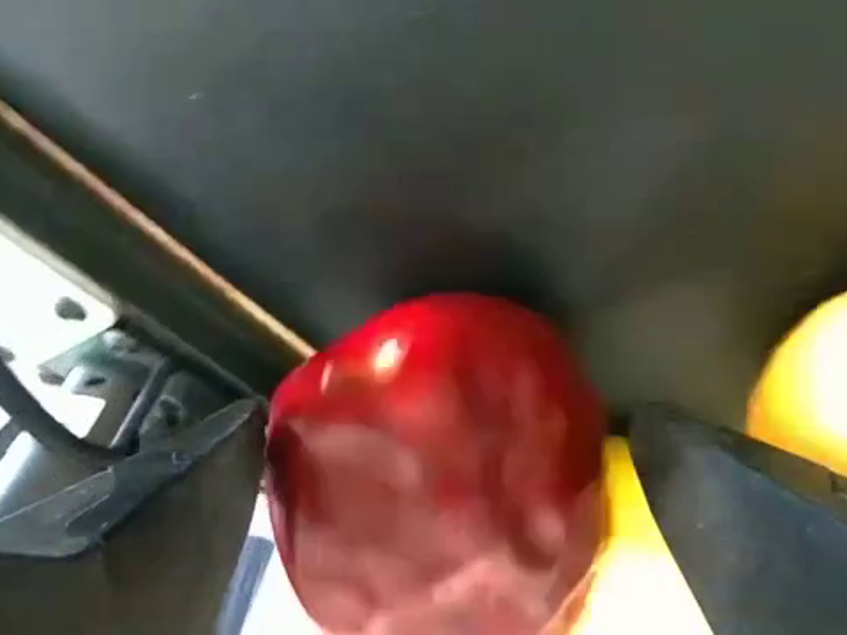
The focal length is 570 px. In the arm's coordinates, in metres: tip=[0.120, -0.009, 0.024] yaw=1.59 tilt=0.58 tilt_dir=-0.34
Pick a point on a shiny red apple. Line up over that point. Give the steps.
Shiny red apple: pixel (436, 463)
Where the gripper would land: (451, 422)
Offset right in the picture ~ -0.001 m
Offset up in the picture ~ 0.010 m (measured parallel to the ground, though from here the point appears below the landing spot)
Picture right, in the arm's axes = (cos(yaw), sin(yaw)) = (cos(1.59), sin(1.59)) = (-0.019, 1.000)
Picture up, in the arm's axes = (-sin(yaw), cos(yaw)) = (-1.000, -0.019)
Move = offset right * picture right + offset up * picture up = -0.001 * (-0.019, 1.000) + 0.010 * (-1.000, -0.019) = (-0.010, -0.001) m
Goal = tip + move = (0.120, -0.009) + (-0.010, -0.001) = (0.110, -0.010) m
Distance to move = sqrt((-0.010)**2 + (-0.001)**2) = 0.010 m
Lined up before moving (within 0.02 m)? 0.010 < 0.02, so yes
